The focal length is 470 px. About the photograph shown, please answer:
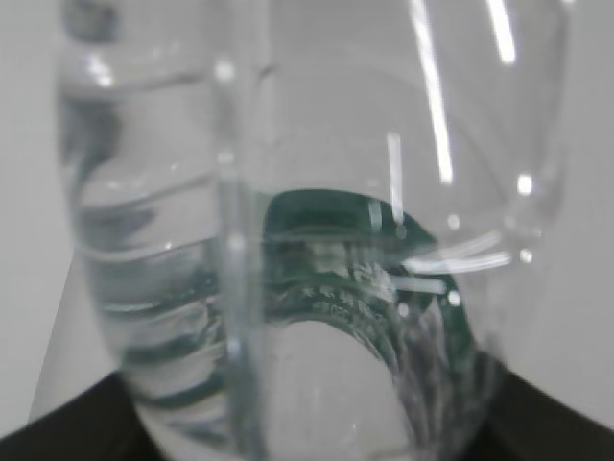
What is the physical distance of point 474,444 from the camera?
0.072 meters

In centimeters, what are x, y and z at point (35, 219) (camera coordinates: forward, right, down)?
(44.1, -25.4, 0.6)

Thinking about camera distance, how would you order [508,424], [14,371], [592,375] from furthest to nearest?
1. [14,371]
2. [592,375]
3. [508,424]

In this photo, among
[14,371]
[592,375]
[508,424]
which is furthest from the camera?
[14,371]

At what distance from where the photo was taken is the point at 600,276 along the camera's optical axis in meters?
0.316

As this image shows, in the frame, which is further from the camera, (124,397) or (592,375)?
(592,375)

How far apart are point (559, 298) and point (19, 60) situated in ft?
1.572

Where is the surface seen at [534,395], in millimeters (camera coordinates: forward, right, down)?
(77, 36, 29)

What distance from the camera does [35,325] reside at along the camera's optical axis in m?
0.435

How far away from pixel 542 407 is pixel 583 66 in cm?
33.3

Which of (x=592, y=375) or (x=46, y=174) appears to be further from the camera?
(x=46, y=174)

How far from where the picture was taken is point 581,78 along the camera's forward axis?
33.4 centimetres

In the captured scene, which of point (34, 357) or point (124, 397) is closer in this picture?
point (124, 397)

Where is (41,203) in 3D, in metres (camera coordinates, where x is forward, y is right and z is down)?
(0.453, -0.255, -0.009)

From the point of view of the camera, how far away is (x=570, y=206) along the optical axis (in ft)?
1.071

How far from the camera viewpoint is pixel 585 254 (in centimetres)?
32.2

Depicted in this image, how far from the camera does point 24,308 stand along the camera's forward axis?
0.416 metres

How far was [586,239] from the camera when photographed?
1.058ft

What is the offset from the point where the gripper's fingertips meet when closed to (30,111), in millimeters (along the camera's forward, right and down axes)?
(318, -257, -119)

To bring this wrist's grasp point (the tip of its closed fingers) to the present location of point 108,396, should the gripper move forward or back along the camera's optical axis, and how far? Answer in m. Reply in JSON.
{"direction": "back", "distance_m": 0.046}

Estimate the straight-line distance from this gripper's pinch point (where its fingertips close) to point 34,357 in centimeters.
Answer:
40.9

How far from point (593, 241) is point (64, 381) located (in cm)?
46.3

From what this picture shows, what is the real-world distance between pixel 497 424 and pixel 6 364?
1.410 feet

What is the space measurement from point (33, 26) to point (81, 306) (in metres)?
0.275

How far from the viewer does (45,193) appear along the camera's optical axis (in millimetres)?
460

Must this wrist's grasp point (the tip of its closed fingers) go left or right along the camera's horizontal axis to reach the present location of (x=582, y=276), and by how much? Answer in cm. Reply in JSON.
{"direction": "right", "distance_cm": 18.6}
